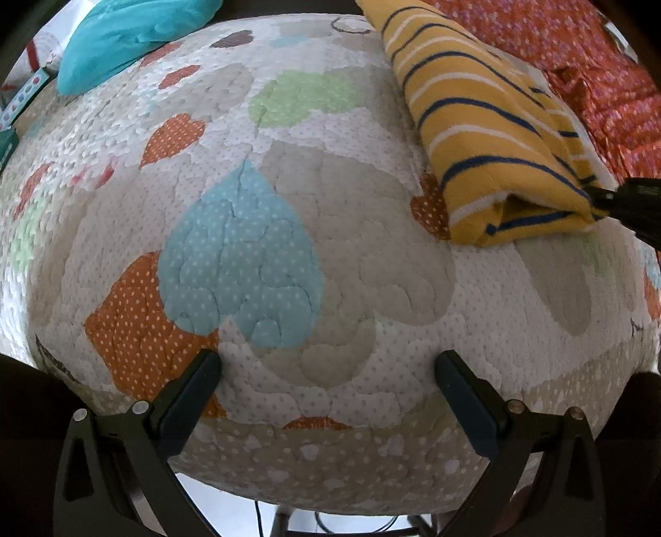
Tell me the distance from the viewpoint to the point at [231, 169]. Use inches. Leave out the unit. 5.2
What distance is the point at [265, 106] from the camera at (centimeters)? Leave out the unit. 15.6
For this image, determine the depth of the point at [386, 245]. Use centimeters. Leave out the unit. 11.8
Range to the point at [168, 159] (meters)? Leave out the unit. 0.137
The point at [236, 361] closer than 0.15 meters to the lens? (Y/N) Y.
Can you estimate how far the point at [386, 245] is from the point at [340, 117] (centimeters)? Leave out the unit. 10.2
